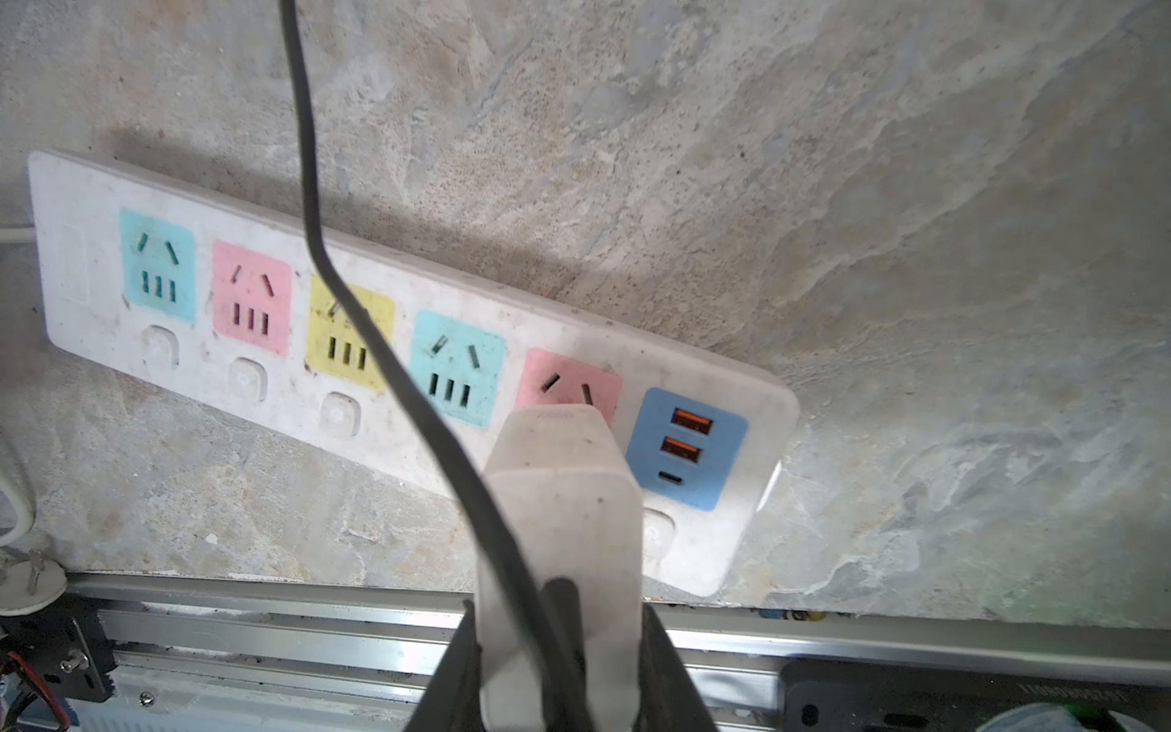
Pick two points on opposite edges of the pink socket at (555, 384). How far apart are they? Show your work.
Actual size ≈ 3.4 cm
Edges: (522, 376), (618, 400)
Size in the image = √((618 - 522)² + (400 - 376)²) = 99 px
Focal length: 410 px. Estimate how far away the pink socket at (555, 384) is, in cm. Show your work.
Distance from the camera = focal length × actual size / size in the image = 410 × 3.4 / 99 = 14.1 cm
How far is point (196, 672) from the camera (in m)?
0.265
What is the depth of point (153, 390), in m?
0.217
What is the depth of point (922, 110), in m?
0.128
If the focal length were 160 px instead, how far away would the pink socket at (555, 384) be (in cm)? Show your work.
Distance from the camera = focal length × actual size / size in the image = 160 × 3.4 / 99 = 5.5 cm
